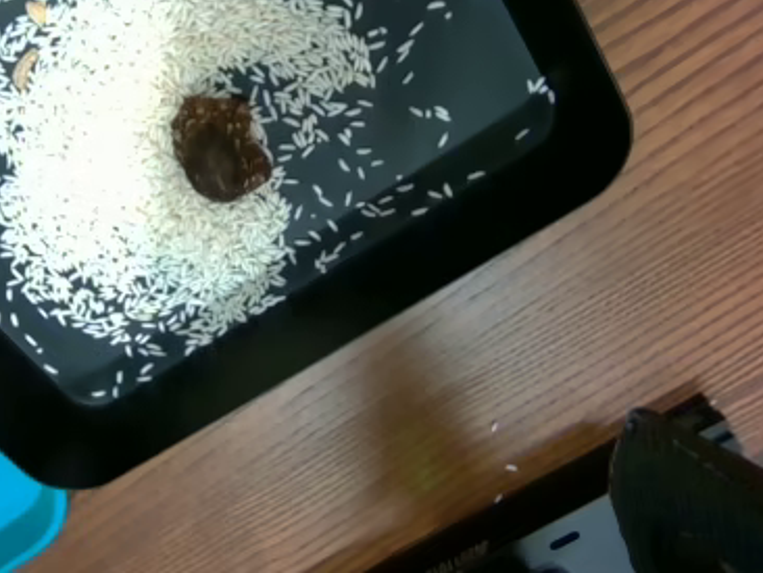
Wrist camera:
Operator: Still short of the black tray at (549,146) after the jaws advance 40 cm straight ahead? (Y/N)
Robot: N
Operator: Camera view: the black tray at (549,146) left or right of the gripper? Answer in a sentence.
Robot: In this image, the black tray at (549,146) sits on the gripper's right.
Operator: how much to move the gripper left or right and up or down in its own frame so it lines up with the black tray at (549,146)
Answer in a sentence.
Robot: In the gripper's own frame, pointing the fingers straight at the black tray at (549,146) calls for a shift of 10.7 cm to the right and 2.6 cm down.
